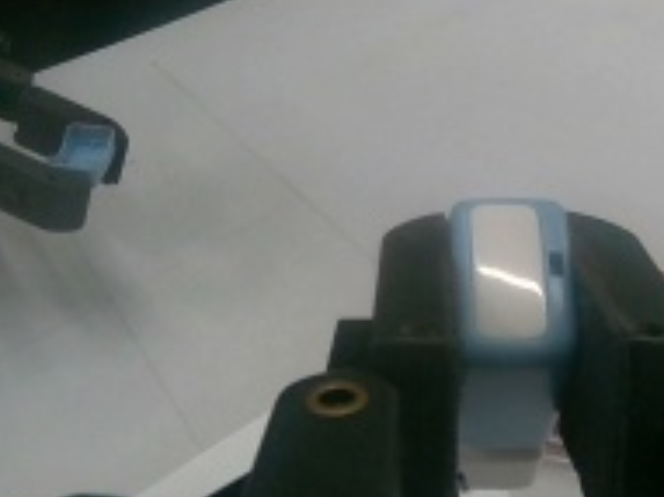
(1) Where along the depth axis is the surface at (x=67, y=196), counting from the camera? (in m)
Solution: About 0.260 meters
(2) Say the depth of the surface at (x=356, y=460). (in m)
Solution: About 0.063 meters
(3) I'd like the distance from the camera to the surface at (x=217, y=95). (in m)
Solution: About 0.441 meters
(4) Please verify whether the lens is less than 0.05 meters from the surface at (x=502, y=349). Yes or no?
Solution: No
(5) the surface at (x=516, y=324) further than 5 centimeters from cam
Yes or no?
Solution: Yes
